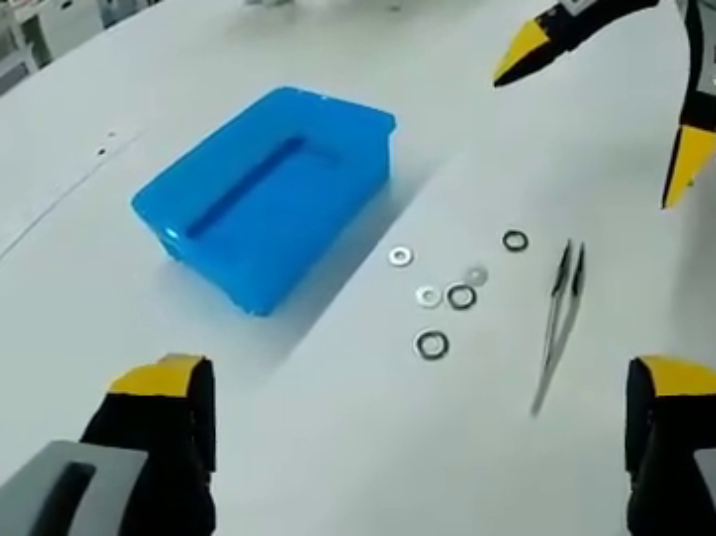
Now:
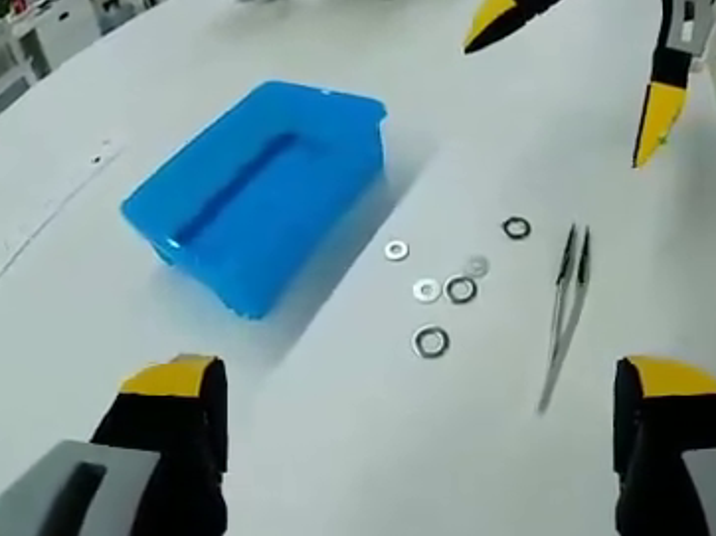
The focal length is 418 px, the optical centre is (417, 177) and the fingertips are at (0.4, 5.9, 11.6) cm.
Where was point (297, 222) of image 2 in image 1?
[308, 225]
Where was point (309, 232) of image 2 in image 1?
[317, 235]
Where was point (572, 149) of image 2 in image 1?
[573, 170]
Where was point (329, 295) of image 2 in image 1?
[334, 297]
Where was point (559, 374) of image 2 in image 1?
[551, 379]
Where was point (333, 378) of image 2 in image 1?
[336, 376]
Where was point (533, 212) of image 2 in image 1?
[531, 227]
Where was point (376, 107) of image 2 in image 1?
[387, 120]
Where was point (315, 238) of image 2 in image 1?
[323, 241]
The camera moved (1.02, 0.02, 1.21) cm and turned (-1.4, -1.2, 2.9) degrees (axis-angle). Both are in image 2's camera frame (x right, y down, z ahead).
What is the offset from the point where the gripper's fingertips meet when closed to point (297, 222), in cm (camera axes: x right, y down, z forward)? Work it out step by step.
In image 1: (308, 225)
Lens distortion: small
With the camera's turn undone = (308, 225) rotated by (1.4, 1.2, -2.9) degrees = (320, 220)
Shift in x = 320 - 297 = 23 px
Pixels from centre = 320 - 417 = -97 px
Depth = (focal length · move right - pixels from centre · move ahead) / shift = (418 · 1.02 - (-97) · 1.21) / 23 = (426.36 - (-117.37)) / 23 = 543.73 / 23 = 23.6 cm
Right of the camera ≈ -7.0 cm
Down from the camera ≈ 2.6 cm
Offset = (right, down, depth) - fingertips = (-7.0, 2.6, 23.6) - (0.4, 5.9, 11.6) = (-7.4, -3.3, 12.0) cm
Between the fingers? no
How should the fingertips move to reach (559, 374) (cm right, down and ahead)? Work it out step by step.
In image 1: (551, 379)
Lens distortion: too large to triangulate
Estimated depth ≈ 18.7 cm
Right of the camera ≈ 7.2 cm
Down from the camera ≈ 10.0 cm
Offset = (right, down, depth) - fingertips = (7.2, 10.0, 18.7) - (0.4, 5.9, 11.6) = (6.8, 4.1, 7.1) cm
Between the fingers? no
